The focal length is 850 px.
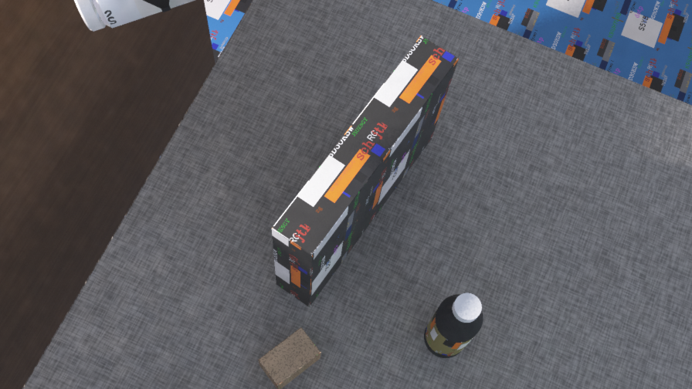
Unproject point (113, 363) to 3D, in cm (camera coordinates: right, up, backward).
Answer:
(-28.2, -20.5, -102.7)

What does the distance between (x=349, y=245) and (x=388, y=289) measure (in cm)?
7.8

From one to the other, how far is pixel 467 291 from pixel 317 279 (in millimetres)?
214

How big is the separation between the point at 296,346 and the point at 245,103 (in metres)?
0.355

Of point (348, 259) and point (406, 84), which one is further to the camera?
point (348, 259)

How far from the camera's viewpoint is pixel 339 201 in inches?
35.08

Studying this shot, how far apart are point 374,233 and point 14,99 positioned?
490 millimetres

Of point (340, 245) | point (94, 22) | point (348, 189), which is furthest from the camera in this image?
point (340, 245)

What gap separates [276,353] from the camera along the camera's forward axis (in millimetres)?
1003

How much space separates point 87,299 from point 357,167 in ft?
1.307

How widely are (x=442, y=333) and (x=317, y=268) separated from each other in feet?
0.523

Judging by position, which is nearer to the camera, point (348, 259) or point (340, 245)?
point (340, 245)

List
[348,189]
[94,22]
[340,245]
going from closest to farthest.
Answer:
[94,22] → [348,189] → [340,245]

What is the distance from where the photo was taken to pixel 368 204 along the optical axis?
100.1 cm

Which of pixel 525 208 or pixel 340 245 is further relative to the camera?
pixel 525 208

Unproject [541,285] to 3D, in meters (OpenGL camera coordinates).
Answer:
(0.252, -0.118, -1.092)

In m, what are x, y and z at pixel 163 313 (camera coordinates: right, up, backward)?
(-0.227, -0.148, -1.053)

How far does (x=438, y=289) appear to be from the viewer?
3.554ft

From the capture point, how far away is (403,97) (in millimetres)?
941

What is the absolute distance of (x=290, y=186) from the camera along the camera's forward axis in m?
1.125

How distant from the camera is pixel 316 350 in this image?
1.007m

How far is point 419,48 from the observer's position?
96.6cm

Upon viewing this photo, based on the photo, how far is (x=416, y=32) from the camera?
1.225 m
